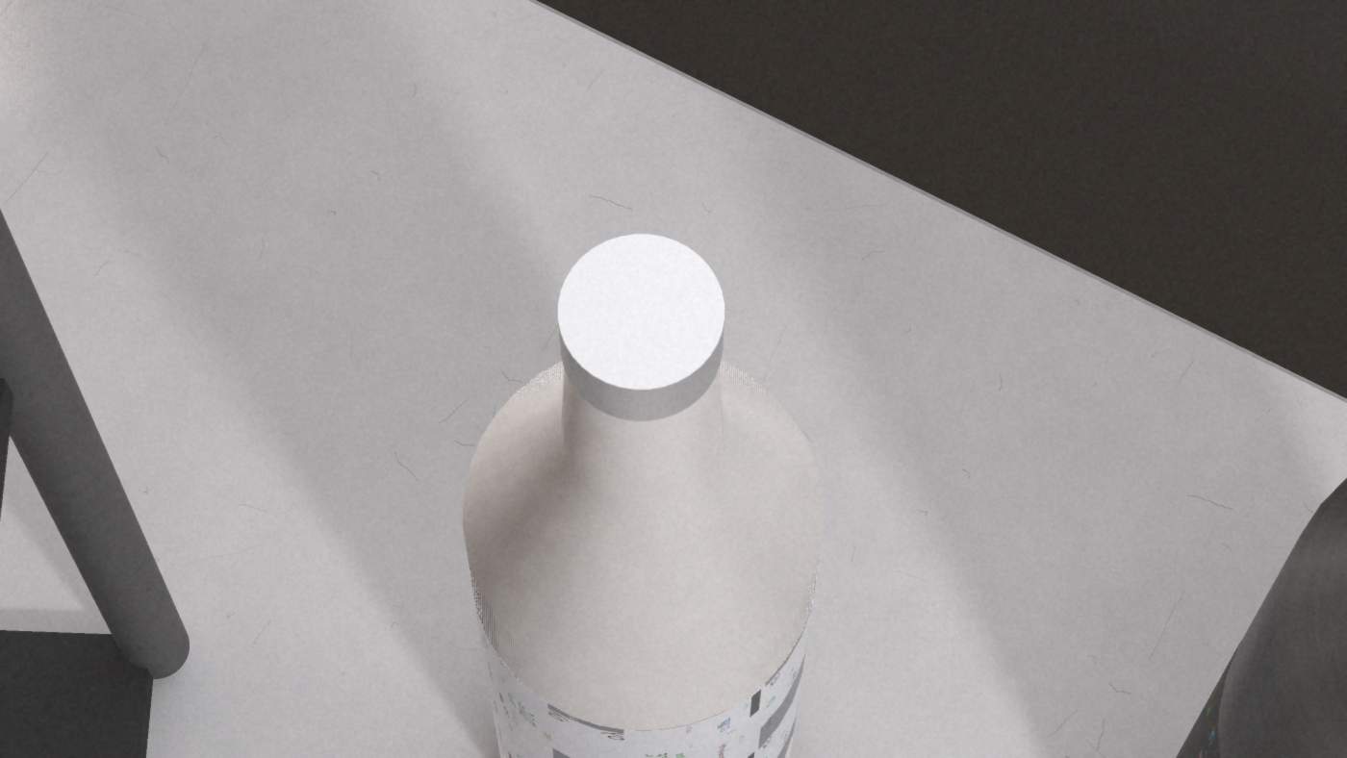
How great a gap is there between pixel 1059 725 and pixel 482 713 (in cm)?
15.0

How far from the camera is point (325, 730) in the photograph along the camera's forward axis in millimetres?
920

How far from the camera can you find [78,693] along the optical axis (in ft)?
2.99

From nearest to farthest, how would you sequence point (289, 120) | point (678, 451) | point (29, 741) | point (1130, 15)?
point (678, 451) < point (29, 741) < point (289, 120) < point (1130, 15)

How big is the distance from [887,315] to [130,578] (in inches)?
9.02

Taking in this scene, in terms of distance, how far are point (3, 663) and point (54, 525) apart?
1.69 inches

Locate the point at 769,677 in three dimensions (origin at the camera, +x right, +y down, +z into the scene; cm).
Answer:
(2.1, 6.5, 76.9)

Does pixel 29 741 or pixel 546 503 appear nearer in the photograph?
pixel 546 503

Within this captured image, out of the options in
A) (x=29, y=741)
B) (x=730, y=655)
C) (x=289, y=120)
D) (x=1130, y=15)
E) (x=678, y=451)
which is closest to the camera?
(x=678, y=451)

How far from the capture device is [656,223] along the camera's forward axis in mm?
970

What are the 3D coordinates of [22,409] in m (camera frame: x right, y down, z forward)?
(-0.134, 0.006, 0.730)

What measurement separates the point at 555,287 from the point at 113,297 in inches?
4.72

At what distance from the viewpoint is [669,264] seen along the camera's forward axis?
641 millimetres

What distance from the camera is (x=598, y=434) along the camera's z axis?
66.3 centimetres

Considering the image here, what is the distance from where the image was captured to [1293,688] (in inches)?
26.88

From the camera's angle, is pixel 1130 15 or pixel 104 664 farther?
pixel 1130 15

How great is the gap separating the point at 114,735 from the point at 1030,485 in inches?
9.80

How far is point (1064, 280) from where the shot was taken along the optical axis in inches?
37.98

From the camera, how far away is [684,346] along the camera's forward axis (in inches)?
25.01

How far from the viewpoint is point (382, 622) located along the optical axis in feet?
3.05

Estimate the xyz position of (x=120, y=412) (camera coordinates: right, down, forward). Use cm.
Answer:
(-14.8, 0.9, 95.0)

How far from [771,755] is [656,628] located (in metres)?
0.14
